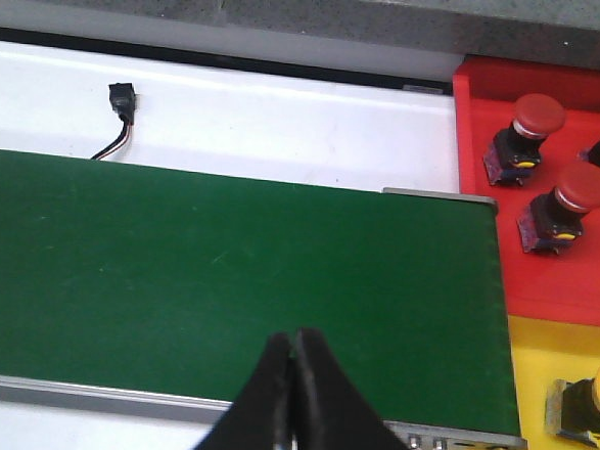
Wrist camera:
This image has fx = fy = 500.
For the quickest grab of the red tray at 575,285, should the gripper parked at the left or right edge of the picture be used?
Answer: right
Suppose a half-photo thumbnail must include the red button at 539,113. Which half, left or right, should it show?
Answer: right
